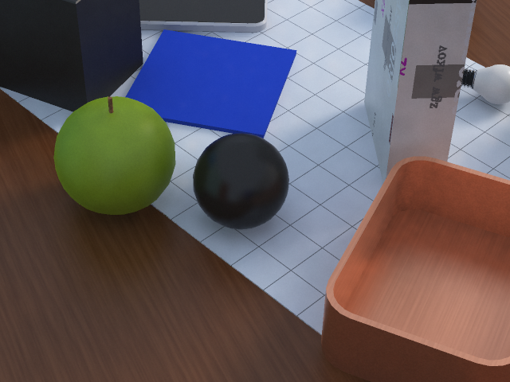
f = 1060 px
**Question:** Tell me the distance from the viewpoint to the tile at [213, 82]. Use millimeters. No need to be exact.
**Answer:** 738 millimetres

**Question:** Tell me the distance from the viewpoint to the bulb at [490, 83]. Use millimeters. No need to be exact.
**Answer:** 714 millimetres

**Question:** Tell me the distance from the viewpoint to the ball at [241, 181]. Use millimeters. No need to be exact.
**Answer:** 596 millimetres

**Question:** Tell me the distance from the viewpoint to the surface at [165, 75]. Use millimeters. No need to be exact.
**Answer:** 744 millimetres

